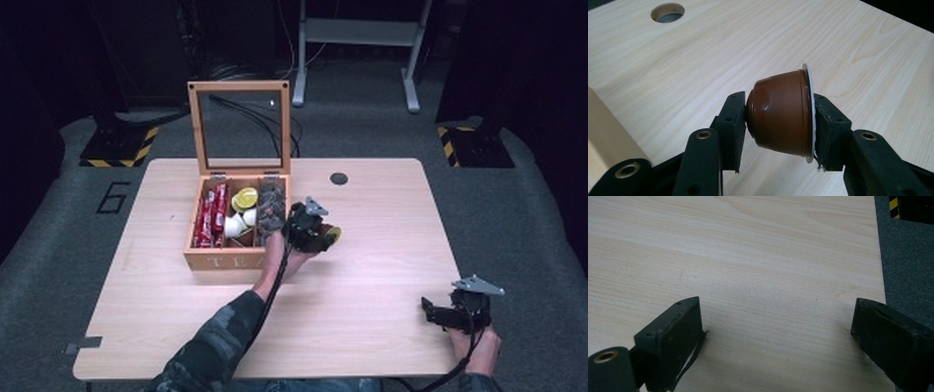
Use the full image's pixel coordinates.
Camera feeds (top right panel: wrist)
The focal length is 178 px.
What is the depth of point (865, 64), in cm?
23.4
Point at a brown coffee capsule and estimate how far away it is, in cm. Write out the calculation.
Position in the image: (780, 117)
Endpoints: (777, 75), (781, 151)
Size in pixels = sqrt((781 - 777)^2 + (151 - 75)^2) = 76 px
Real size: about 3.9 cm
Depth = focal length * real size / size in pixels = 178 * 3.9 / 76 = 9.1 cm
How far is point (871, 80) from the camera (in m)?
0.221
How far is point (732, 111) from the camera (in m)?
0.084
